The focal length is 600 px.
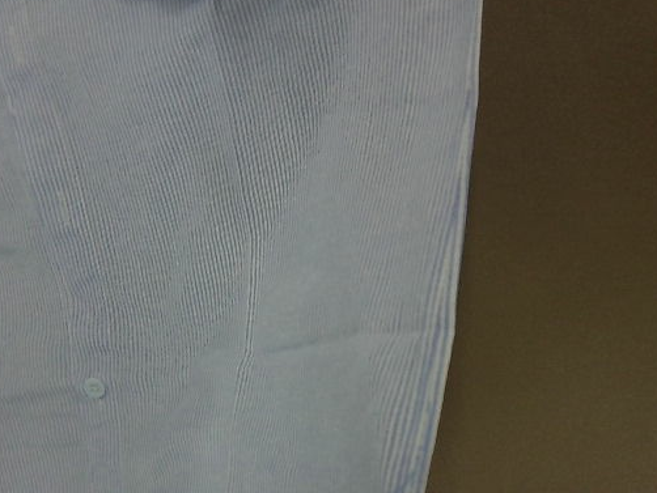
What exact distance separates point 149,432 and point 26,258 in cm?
12.8

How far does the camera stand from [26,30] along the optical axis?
13.52 inches

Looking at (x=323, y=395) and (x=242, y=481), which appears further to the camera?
(x=242, y=481)

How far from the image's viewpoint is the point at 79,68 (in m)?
0.336

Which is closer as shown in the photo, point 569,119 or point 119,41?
point 569,119

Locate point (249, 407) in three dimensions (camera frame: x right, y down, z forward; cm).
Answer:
(-4.2, 8.6, 32.2)

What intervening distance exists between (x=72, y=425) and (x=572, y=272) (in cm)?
30.4

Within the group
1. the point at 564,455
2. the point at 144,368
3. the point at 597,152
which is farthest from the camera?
the point at 144,368

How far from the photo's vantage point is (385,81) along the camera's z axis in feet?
0.938

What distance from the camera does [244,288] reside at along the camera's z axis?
1.067 feet

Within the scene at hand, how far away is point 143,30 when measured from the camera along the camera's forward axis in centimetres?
32.0

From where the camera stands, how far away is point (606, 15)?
256 mm

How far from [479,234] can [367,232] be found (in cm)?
5.4

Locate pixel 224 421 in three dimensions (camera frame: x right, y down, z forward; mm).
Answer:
(-57, 96, 330)

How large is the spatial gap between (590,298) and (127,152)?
0.818 feet

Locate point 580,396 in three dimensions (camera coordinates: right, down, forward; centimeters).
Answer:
(11.9, 7.1, 28.3)

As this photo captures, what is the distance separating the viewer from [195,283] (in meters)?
0.332

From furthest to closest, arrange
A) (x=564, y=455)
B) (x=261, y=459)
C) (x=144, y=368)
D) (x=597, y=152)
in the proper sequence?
(x=144, y=368) → (x=261, y=459) → (x=564, y=455) → (x=597, y=152)

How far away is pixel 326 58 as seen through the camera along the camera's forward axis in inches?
11.51

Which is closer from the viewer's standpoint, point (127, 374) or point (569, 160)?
point (569, 160)

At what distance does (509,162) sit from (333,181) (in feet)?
0.278

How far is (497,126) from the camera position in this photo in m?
0.276

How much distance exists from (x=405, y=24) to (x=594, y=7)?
0.081 metres
